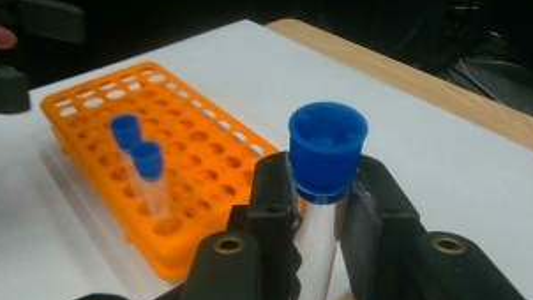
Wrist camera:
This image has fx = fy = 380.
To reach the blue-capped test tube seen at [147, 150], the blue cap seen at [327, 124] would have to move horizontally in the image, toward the left.
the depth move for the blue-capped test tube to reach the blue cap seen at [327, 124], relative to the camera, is closer
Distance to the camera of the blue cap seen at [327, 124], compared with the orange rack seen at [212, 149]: closer.
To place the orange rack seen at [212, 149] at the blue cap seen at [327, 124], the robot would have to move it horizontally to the right in the image.
